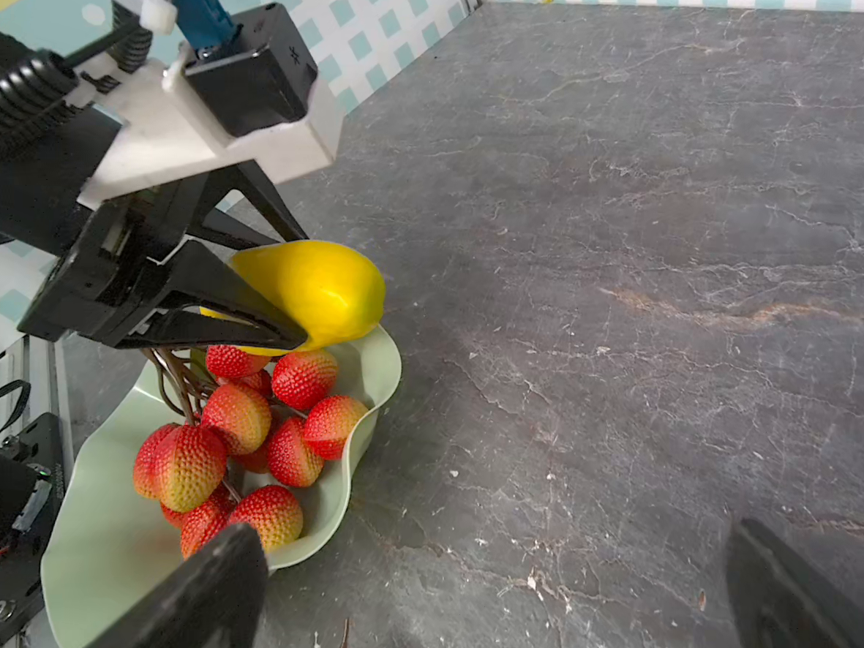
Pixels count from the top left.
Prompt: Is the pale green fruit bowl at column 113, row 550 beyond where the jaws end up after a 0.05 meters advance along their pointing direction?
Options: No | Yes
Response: Yes

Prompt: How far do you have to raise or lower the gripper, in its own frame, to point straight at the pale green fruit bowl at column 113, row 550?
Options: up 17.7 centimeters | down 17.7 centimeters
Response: down 17.7 centimeters

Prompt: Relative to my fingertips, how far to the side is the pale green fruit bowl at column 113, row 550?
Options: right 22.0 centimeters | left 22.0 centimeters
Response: left 22.0 centimeters

